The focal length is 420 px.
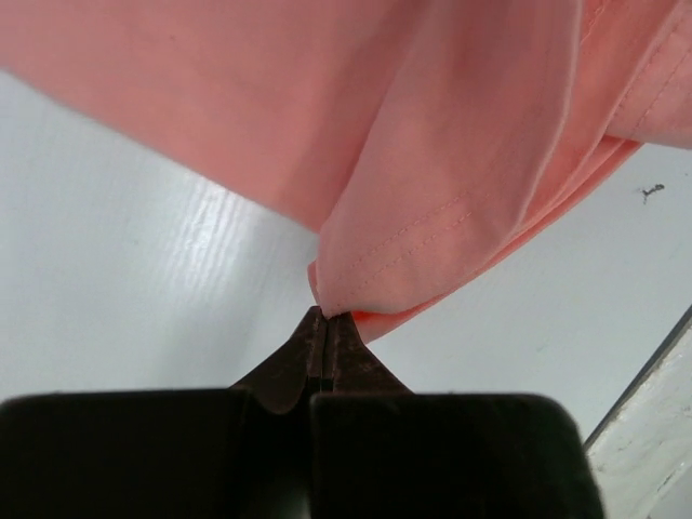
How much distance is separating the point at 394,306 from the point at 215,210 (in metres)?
0.107

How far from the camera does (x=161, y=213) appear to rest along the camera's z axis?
19.9 cm

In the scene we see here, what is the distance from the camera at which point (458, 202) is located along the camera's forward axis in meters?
0.145

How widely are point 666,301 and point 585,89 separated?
0.594ft

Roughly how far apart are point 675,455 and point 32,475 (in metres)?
0.391

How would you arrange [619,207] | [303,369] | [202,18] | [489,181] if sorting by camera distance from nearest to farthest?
[303,369]
[489,181]
[202,18]
[619,207]

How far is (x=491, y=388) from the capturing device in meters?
0.261

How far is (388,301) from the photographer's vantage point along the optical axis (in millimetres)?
139

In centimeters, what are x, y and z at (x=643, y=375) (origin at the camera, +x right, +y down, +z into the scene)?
(19.1, 7.1, 27.0)

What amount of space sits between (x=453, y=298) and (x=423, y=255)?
102 mm

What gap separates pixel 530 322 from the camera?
246mm

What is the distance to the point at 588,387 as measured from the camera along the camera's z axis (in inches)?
10.61

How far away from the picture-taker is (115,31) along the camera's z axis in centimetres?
16.5

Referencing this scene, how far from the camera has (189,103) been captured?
0.180 m

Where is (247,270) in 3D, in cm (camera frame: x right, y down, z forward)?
(-5.2, 0.3, 21.5)

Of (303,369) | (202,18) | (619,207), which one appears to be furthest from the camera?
(619,207)

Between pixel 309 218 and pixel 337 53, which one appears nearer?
pixel 337 53

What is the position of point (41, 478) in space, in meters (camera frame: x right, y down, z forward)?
(-0.022, 0.015, 0.030)

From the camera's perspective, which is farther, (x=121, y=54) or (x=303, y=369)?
(x=121, y=54)

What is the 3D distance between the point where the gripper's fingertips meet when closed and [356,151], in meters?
0.081

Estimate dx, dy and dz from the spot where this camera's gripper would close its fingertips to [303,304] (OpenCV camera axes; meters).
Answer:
(-0.018, 0.004, 0.076)

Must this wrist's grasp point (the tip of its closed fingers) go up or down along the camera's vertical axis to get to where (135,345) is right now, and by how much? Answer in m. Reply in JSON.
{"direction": "down", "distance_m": 0.026}

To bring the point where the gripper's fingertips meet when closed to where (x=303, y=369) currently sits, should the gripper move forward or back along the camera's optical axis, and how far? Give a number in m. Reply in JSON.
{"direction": "back", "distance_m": 0.061}

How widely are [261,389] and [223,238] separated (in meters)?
0.143

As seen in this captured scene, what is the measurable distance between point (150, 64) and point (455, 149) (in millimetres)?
128

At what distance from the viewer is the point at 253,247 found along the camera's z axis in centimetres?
21.1

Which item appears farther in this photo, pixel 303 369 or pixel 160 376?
pixel 160 376
